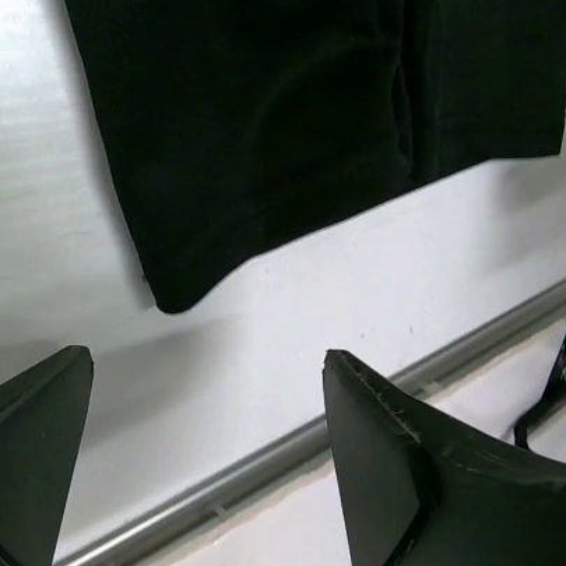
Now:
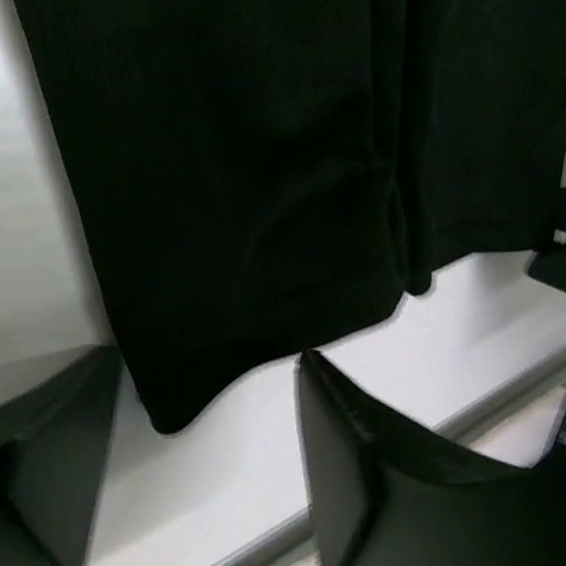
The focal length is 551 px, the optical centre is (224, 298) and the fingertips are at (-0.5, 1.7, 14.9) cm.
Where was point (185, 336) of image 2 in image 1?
[191, 219]
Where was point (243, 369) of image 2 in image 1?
[247, 256]
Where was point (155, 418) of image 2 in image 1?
[160, 298]
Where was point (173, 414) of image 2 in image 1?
[178, 293]
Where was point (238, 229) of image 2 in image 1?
[243, 109]
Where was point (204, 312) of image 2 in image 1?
[210, 195]
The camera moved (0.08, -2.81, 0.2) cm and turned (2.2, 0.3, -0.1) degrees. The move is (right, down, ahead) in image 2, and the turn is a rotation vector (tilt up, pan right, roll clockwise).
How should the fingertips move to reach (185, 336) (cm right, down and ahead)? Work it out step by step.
Match in image 1: (191, 219)
Lens distortion: small
Corrected for the turn = (191, 219) rotated by (-2.2, -0.3, 0.1) degrees = (188, 240)
Shift in y = 240 - 336 = -96 px
Pixels from centre = 240 - 298 = -58 px
Depth = (focal length · move down - pixels from centre · move ahead) / shift = (551 · (-2.81) - (-58) · 0.2) / (-96) = (-1548.31 - (-11.6)) / (-96) = -1536.71 / (-96) = 16.0 cm
Right of the camera = (x - centre x) · depth / focal length = (185 - 224) · 16.0 / 551 = -1.1 cm
Down from the camera = (y - centre y) · depth / focal length = (336 - 298) · 16.0 / 551 = 1.1 cm
Offset = (right, down, depth) - fingertips = (-1.1, 1.1, 16.0) - (-0.5, 1.7, 14.9) = (-0.6, -0.6, 1.1) cm
Between the fingers? maybe
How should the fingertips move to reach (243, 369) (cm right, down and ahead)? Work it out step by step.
Match in image 1: (247, 256)
Lens distortion: small
Corrected for the turn = (247, 256) rotated by (-2.2, -0.3, 0.1) degrees = (244, 277)
Shift in y = 277 - 369 = -92 px
Pixels from centre = 277 - 298 = -21 px
Depth = (focal length · move down - pixels from centre · move ahead) / shift = (551 · (-2.81) - (-21) · 0.2) / (-92) = (-1548.31 - (-4.2)) / (-92) = -1544.11 / (-92) = 16.8 cm
Right of the camera = (x - centre x) · depth / focal length = (243 - 224) · 16.8 / 551 = 0.6 cm
Down from the camera = (y - centre y) · depth / focal length = (369 - 298) · 16.8 / 551 = 2.2 cm
Offset = (right, down, depth) - fingertips = (0.6, 2.2, 16.8) - (-0.5, 1.7, 14.9) = (1.1, 0.5, 1.9) cm
Between the fingers? maybe
